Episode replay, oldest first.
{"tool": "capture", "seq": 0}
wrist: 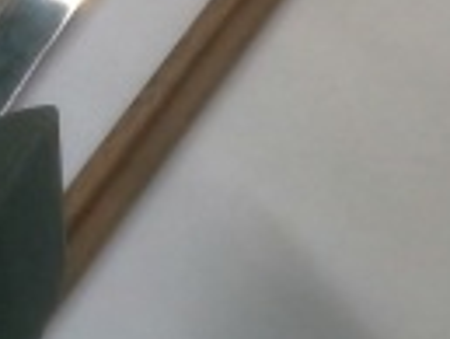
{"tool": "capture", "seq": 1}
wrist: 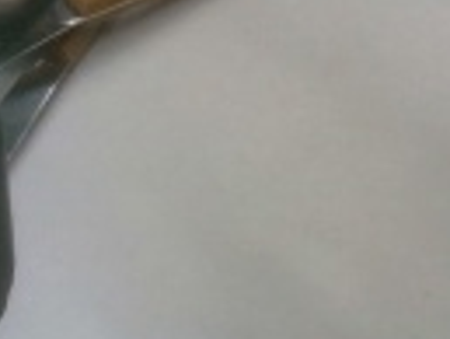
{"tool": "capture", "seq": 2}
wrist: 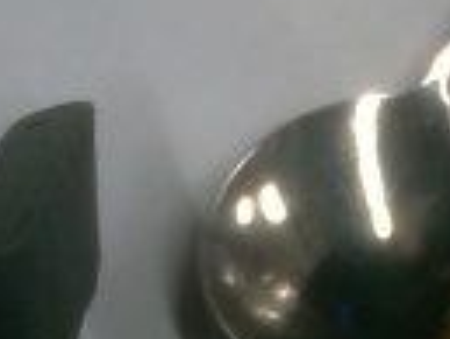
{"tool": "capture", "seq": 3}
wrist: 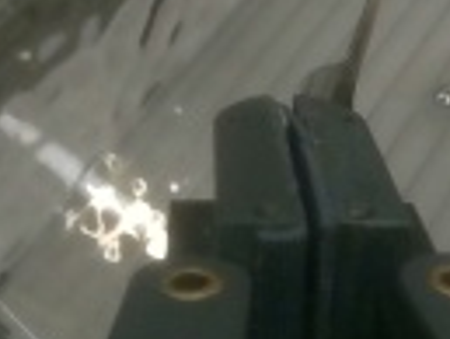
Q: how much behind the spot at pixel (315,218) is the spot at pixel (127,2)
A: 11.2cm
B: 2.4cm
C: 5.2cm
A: A
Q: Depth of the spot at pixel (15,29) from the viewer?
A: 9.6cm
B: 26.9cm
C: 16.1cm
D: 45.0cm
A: C
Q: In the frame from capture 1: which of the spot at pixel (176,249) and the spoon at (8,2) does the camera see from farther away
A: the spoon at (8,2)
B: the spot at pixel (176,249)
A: A
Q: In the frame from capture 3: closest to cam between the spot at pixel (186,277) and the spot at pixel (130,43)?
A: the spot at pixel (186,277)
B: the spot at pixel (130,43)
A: A
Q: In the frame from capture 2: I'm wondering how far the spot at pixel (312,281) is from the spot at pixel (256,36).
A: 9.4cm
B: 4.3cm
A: B
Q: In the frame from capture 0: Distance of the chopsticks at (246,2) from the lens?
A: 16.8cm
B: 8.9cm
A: A
